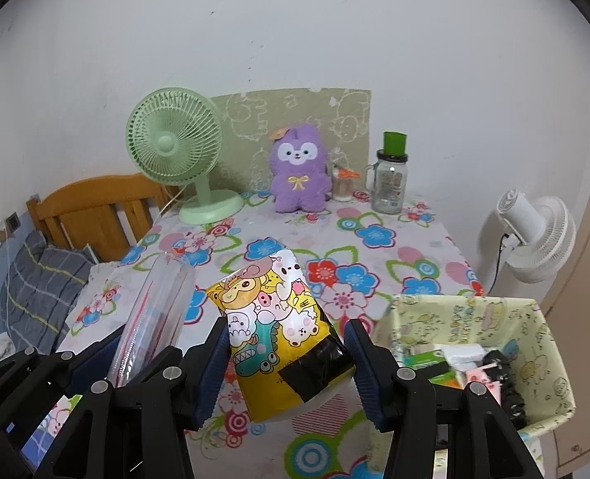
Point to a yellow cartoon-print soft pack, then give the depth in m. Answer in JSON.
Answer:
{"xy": [274, 307], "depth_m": 0.112}

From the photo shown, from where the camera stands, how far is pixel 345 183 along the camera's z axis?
0.61 metres

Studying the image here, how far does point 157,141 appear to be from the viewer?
41.9 cm

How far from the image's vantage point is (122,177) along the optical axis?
0.67 m

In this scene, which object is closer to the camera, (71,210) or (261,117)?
(261,117)

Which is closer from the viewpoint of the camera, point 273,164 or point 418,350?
point 418,350

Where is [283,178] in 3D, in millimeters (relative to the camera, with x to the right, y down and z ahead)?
(-27, -139, 571)

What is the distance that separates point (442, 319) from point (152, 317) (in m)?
0.25

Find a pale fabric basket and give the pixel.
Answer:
[540,320]

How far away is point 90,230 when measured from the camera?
0.79 m

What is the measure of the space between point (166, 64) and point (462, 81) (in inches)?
31.76

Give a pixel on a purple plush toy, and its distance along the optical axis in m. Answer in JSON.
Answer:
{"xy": [299, 170], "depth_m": 0.561}

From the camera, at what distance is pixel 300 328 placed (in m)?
0.11

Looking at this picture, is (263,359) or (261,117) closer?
(263,359)

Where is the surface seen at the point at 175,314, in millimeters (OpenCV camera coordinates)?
(-61, 37, 116)

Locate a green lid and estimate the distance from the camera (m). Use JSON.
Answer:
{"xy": [394, 144], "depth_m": 0.491}

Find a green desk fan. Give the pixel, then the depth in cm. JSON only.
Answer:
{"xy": [175, 145], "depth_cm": 43.0}

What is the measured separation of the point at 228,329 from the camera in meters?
0.10

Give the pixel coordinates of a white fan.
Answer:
[535, 233]

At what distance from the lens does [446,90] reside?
50.7 centimetres

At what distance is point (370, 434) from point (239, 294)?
0.681ft

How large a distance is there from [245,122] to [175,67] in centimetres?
27.2

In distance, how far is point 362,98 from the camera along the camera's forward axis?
0.56 metres
